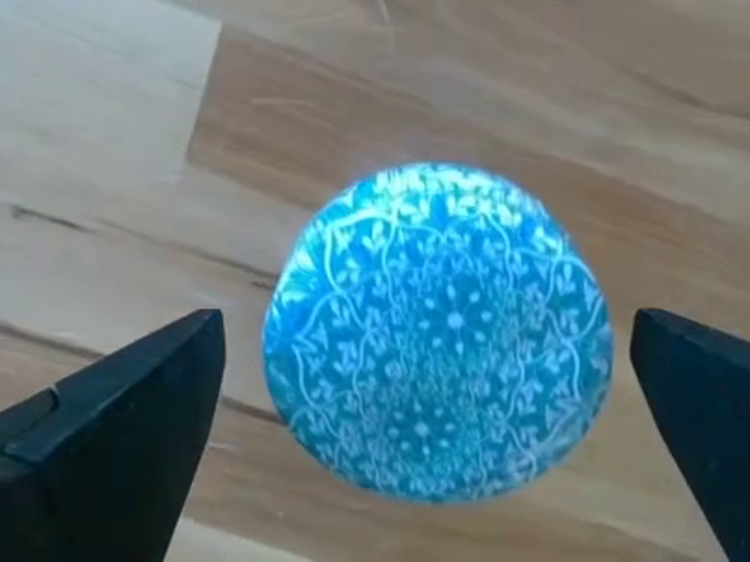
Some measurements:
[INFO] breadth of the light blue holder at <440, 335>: 5.9 centimetres
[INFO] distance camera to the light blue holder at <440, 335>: 10.1 centimetres
